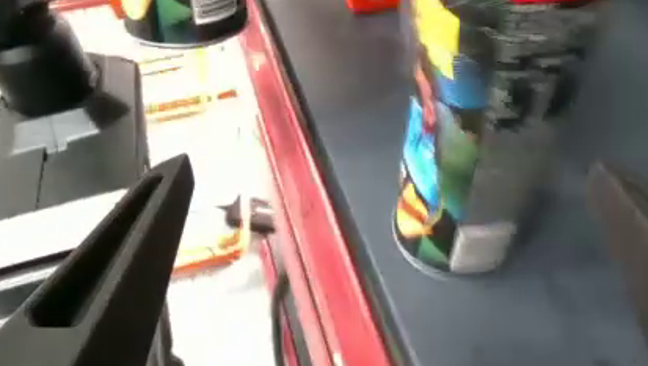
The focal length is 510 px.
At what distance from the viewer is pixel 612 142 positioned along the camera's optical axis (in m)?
0.311

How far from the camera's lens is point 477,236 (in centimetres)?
21.9

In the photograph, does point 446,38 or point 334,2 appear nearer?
point 446,38

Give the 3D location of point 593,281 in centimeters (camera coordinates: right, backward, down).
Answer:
(13.4, -24.7, 4.9)

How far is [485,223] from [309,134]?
0.158 metres

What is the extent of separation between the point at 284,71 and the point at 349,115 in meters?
0.076

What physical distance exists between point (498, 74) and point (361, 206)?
14.1 centimetres

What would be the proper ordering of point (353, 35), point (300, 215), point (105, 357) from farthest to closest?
1. point (353, 35)
2. point (300, 215)
3. point (105, 357)

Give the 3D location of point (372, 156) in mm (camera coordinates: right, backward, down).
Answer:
(30, -314, -16)

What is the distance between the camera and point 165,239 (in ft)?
0.359

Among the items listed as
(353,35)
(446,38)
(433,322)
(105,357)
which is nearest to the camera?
(105,357)

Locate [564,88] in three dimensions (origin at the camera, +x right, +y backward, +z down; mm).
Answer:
(77, -162, -30)

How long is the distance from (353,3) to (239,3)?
0.152m

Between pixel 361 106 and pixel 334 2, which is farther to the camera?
pixel 334 2

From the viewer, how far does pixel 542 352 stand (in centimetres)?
22.5

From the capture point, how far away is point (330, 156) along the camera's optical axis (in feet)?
1.037

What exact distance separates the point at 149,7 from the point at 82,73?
288 millimetres

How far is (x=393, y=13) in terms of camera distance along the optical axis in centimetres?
43.1

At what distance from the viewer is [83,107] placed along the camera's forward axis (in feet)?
1.675

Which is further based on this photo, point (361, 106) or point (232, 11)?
point (361, 106)

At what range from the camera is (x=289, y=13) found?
0.437 metres

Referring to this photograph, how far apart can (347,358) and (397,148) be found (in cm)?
12.8

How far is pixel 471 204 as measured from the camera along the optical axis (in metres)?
0.205
